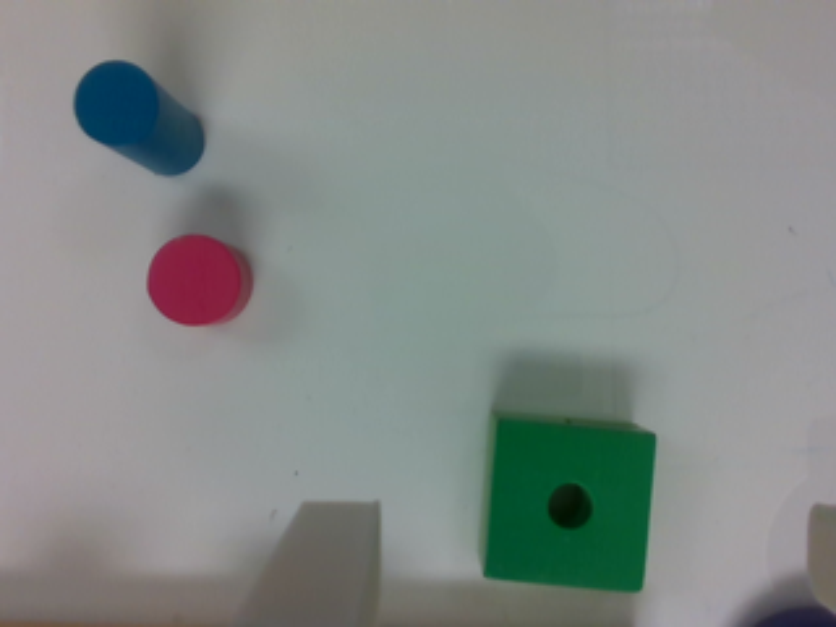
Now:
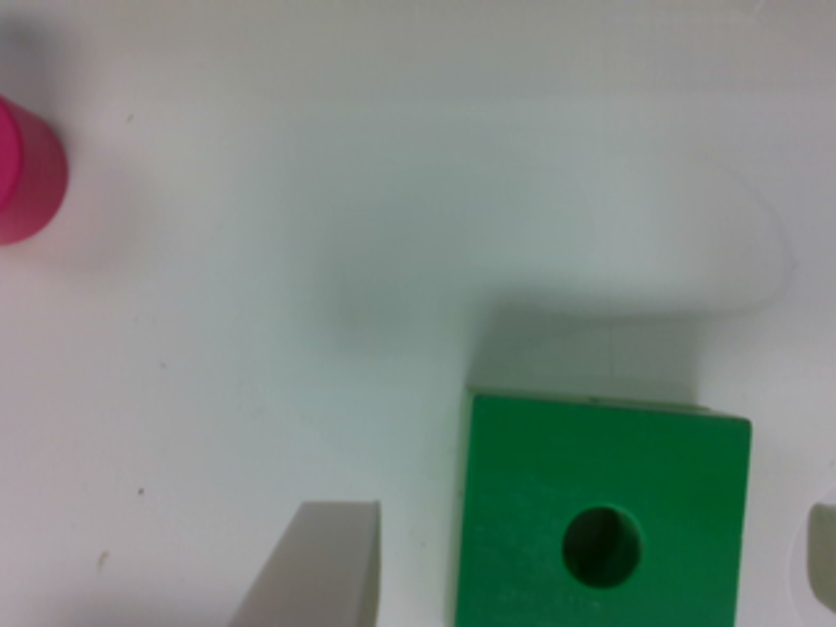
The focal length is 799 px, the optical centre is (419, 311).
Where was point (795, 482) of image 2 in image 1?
[693, 469]
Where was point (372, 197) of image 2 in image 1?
[434, 294]
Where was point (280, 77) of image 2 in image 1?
[379, 222]
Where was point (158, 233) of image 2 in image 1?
[305, 317]
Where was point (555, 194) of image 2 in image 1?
[546, 293]
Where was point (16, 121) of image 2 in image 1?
[234, 260]
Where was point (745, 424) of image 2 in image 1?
[652, 436]
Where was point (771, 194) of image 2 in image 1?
[679, 293]
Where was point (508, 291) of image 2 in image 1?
[517, 352]
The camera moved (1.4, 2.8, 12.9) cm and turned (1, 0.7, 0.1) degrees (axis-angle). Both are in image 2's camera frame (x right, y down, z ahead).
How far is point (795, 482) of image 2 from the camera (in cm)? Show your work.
In image 1: (693, 469)
Lens distortion: small
Corrected for the turn = (693, 469) rotated by (-1, -0.7, -0.1) degrees = (683, 482)
Shift in x = 683 - 795 = -112 px
Pixels from centre = 683 - 419 = 264 px
Depth = (focal length * move right - pixels from centre * move ahead) / shift = (799 * 1.4 - 264 * 12.9) / (-112) = (1118.6 - 3405.6) / (-112) = -2287 / (-112) = 20.4 cm
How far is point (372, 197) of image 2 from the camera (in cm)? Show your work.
In image 1: (434, 294)
Lens distortion: small
Corrected for the turn = (434, 294) rotated by (-1, -0.7, -0.1) degrees = (424, 308)
Shift in y = 308 - 197 = 111 px
Pixels from centre = 308 - 311 = -3 px
Depth = (focal length * move down - pixels from centre * move ahead) / shift = (799 * 2.8 - (-3) * 12.9) / 111 = (2237.2 - (-38.7)) / 111 = 2275.9 / 111 = 20.5 cm
